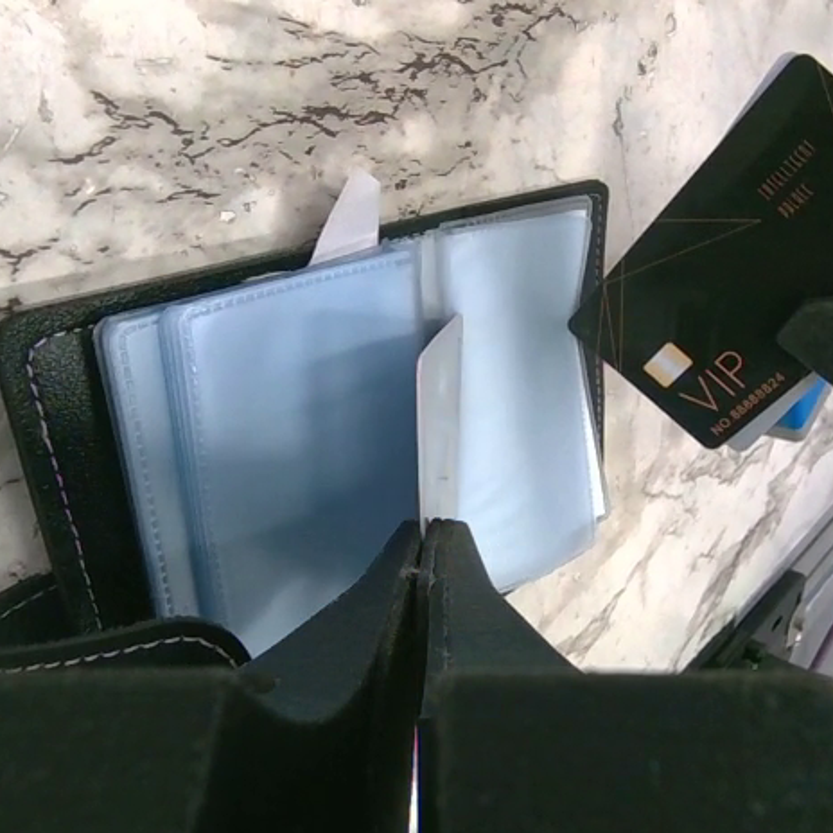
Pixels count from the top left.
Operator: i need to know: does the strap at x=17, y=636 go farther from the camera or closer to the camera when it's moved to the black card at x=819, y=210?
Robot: farther
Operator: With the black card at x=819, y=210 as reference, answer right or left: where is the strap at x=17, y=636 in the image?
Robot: left
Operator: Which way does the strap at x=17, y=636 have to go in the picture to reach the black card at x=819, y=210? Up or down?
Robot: up
